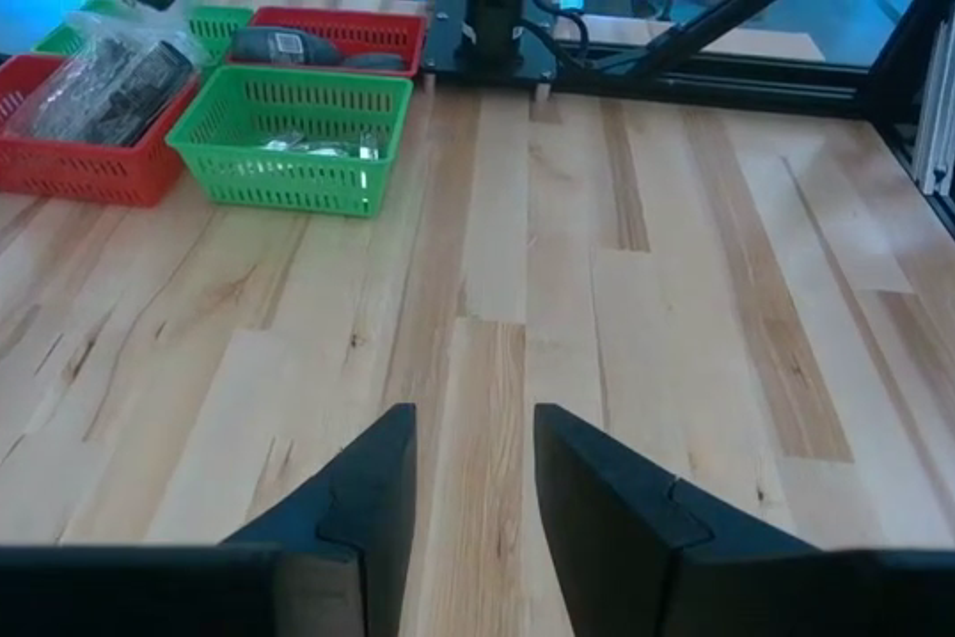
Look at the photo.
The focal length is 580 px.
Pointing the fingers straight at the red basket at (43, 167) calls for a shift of 0.280 m left and 0.022 m up.
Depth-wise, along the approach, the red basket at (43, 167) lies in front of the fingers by 0.310 m.
